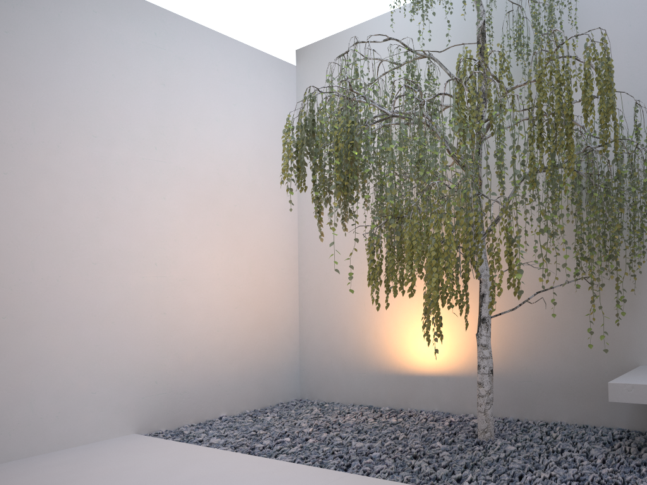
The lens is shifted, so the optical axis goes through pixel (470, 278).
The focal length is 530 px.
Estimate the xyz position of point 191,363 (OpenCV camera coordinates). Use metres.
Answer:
(-2.20, 0.67, 4.17)

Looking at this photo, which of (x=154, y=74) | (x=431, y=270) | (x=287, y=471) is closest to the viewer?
(x=431, y=270)

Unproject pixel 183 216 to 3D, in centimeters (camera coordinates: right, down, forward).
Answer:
(-228, -48, 417)

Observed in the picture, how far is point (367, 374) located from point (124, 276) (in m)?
1.98

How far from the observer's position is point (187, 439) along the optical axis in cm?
368

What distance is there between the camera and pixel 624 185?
3.48m

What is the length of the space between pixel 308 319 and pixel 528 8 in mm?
3240

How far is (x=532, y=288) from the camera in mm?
3809

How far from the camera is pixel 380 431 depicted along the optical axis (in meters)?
3.66

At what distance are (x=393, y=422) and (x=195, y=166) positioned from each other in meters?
2.61

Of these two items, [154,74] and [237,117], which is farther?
[237,117]

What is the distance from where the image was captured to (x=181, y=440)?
12.0ft

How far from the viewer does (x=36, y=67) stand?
11.1ft

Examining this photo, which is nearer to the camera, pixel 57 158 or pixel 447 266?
pixel 447 266

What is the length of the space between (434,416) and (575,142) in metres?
2.25

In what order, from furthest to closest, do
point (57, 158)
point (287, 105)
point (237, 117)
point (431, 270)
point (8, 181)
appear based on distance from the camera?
1. point (287, 105)
2. point (237, 117)
3. point (57, 158)
4. point (8, 181)
5. point (431, 270)

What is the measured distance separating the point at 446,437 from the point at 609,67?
7.65 feet

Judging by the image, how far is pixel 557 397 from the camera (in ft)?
12.1

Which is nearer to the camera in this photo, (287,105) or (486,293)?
(486,293)

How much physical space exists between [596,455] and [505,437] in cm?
64

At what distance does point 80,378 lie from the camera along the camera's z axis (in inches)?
139

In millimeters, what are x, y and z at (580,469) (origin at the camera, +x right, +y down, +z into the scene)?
(569, 975, 2708)

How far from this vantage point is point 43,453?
334cm
